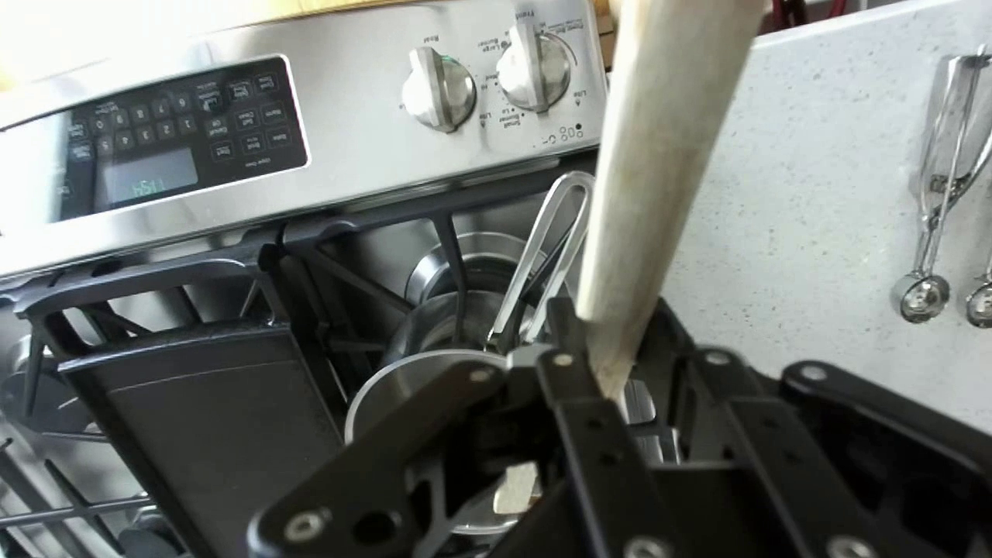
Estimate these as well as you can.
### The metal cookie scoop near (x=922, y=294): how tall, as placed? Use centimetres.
about 3.0 cm

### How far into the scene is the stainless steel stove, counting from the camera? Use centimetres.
about 46.1 cm

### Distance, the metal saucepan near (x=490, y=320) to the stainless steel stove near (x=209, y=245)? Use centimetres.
about 23.9 cm

